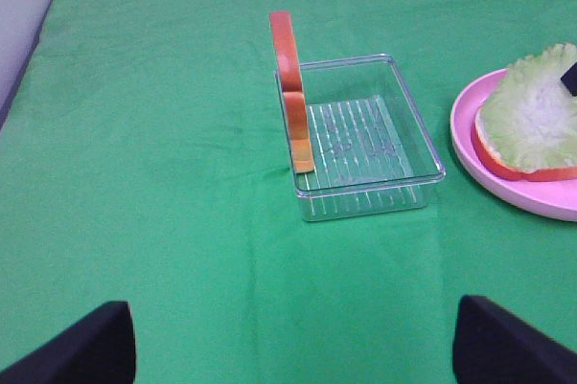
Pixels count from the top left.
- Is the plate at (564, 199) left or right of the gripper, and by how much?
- Best guess: 10.1 inches to the right.
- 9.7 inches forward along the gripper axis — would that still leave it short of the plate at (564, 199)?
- yes
